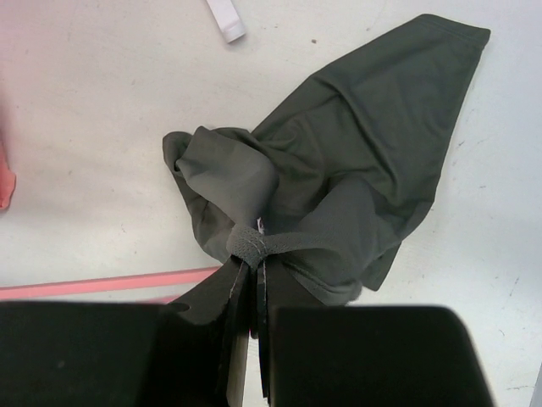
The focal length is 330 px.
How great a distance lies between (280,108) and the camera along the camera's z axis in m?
0.431

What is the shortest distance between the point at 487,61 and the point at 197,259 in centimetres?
45.6

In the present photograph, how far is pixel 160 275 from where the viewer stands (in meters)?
0.430

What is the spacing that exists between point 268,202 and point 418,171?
7.72 inches

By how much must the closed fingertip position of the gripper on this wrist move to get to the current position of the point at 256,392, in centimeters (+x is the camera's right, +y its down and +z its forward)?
(0.3, 2.6, -7.3)

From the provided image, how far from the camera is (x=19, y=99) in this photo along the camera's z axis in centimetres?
46.5

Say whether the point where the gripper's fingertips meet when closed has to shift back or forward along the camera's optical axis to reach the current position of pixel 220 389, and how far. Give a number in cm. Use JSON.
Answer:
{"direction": "back", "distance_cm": 8.5}

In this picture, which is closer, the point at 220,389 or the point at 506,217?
the point at 220,389

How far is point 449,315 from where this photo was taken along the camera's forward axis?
0.114 ft

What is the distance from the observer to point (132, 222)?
44.0 centimetres

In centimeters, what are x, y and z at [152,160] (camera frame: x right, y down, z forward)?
(-15.9, -6.4, 44.5)

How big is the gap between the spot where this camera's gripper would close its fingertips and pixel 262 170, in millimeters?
246

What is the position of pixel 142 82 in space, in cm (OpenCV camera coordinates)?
(-17.8, -17.4, 45.5)

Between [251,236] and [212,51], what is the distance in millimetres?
391

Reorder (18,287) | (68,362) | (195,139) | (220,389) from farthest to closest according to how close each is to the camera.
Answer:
(18,287), (195,139), (220,389), (68,362)

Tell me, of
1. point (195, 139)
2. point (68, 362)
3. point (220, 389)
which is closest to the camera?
point (68, 362)

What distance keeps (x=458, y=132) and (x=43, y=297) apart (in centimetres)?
58.4

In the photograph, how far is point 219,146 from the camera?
0.396 m

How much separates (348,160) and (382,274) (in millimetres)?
146

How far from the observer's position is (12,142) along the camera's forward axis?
460 mm

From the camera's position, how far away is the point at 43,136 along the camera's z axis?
458 mm

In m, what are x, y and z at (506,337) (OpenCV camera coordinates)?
(0.285, 0.155, 0.397)

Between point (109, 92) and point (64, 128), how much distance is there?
0.080m

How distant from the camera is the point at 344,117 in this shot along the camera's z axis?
0.425 metres

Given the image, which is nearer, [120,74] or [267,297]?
[267,297]

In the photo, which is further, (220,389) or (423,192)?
(423,192)

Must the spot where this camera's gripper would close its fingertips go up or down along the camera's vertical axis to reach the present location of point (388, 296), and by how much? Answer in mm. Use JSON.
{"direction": "down", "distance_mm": 92}
